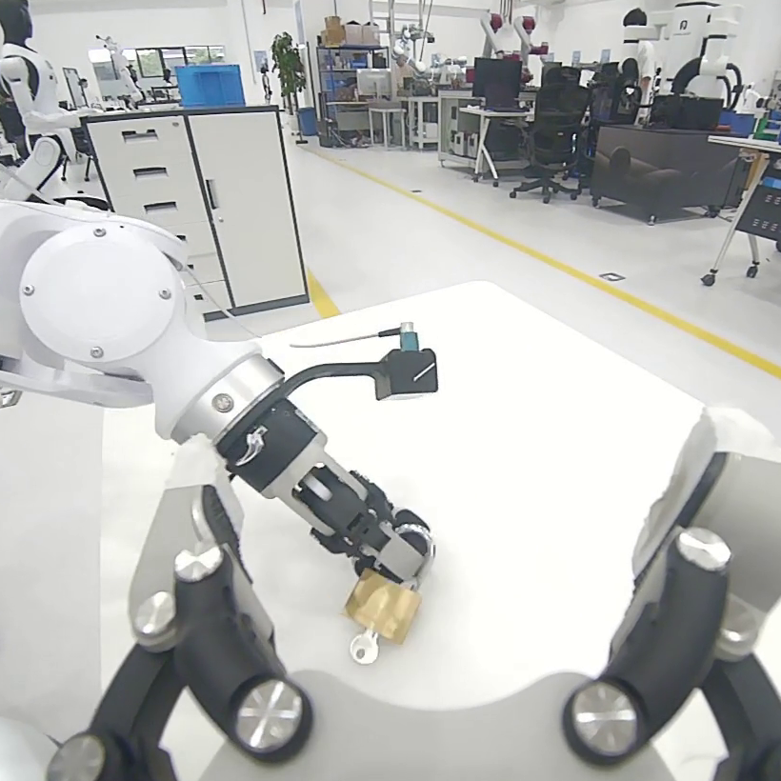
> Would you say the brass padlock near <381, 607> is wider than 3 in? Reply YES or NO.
NO.
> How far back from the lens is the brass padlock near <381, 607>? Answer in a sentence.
The camera is separated from the brass padlock near <381, 607> by 30.0 cm.
